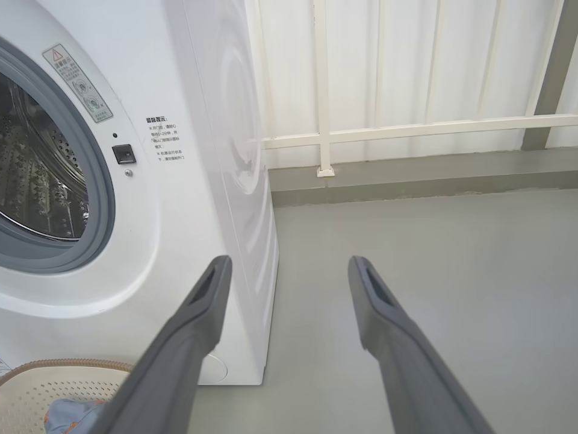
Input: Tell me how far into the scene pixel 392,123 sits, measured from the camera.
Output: around 108.3 cm
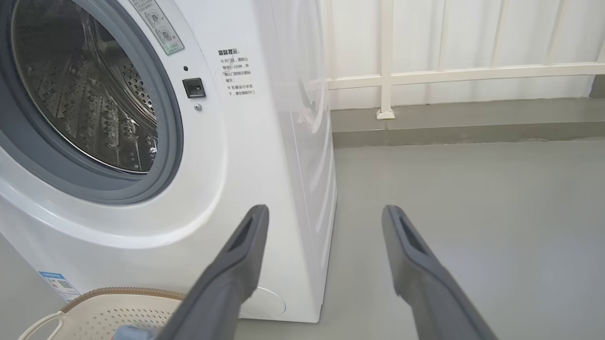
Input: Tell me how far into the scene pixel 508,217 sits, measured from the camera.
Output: around 67.2 cm
